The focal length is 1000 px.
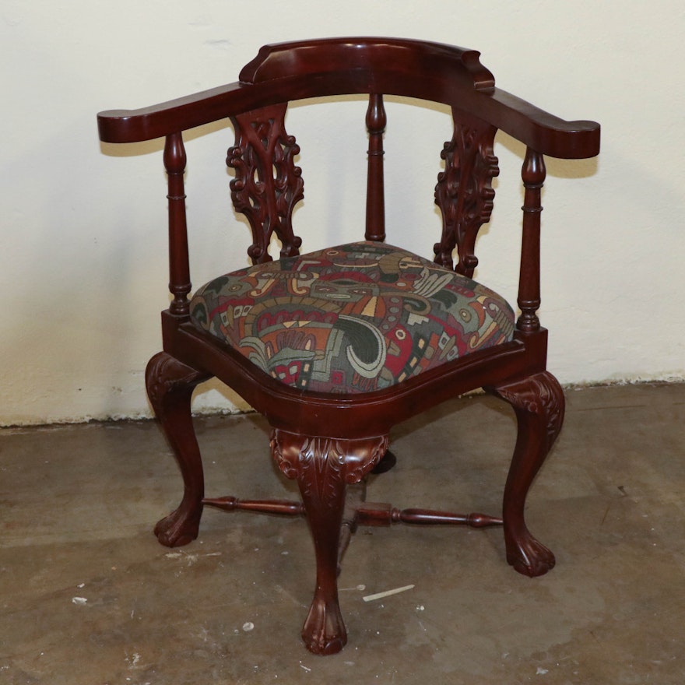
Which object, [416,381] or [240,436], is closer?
[416,381]

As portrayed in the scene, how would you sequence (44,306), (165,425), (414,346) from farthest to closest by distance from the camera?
1. (44,306)
2. (165,425)
3. (414,346)

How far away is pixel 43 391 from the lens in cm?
259

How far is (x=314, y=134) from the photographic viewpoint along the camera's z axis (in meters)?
2.47

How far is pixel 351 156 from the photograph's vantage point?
2506 millimetres

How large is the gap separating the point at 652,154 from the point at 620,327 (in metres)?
0.48

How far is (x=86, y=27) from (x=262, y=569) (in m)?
1.28

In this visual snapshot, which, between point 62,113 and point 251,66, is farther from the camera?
point 62,113

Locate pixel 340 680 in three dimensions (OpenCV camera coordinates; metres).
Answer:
(0.00, 0.58, 1.70)

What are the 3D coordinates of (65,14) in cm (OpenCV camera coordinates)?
(-63, -74, 227)

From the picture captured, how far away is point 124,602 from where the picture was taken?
191cm

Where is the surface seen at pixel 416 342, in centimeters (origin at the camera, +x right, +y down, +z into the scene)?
(12, 0, 166)

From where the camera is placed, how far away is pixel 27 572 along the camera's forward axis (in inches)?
78.4

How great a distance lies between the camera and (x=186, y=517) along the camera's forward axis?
2084 mm

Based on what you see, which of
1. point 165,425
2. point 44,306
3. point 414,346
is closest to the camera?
point 414,346

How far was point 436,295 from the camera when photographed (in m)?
1.76

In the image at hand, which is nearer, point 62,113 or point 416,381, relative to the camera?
point 416,381

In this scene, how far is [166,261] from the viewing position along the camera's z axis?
2.53m

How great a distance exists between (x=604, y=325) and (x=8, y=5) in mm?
1730

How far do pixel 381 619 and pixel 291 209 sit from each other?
810mm

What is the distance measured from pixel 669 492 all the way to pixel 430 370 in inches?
34.3

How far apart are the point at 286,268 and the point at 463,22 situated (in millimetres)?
905

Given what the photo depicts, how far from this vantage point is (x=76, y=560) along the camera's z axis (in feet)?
6.68
